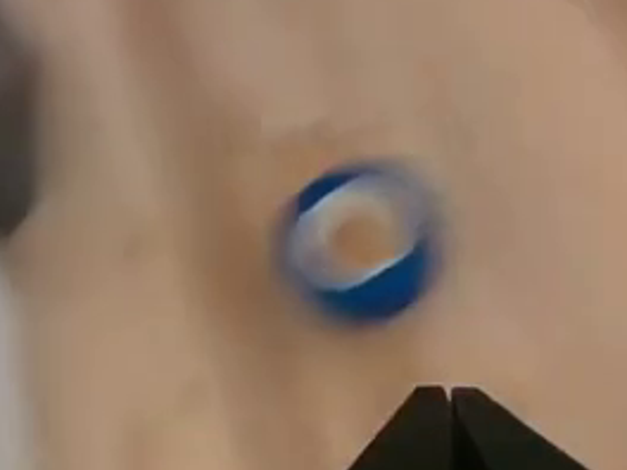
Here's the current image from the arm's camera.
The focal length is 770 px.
Operator: Between the surface at x=238, y=129 and the surface at x=547, y=255, what's the distance?
Robot: 15.6 centimeters
Operator: I'm trying to tell which is farther from the camera, the surface at x=502, y=383 or the surface at x=238, y=129.
Robot: the surface at x=238, y=129
Operator: How far apart, point to point, are the surface at x=400, y=77 and the surface at x=376, y=452?
Robot: 30.4 centimeters
Operator: What is the depth value of the surface at x=17, y=264?
Robot: 36.2 centimeters
Operator: what depth is the surface at x=376, y=452 at
Robot: 8.1 centimeters
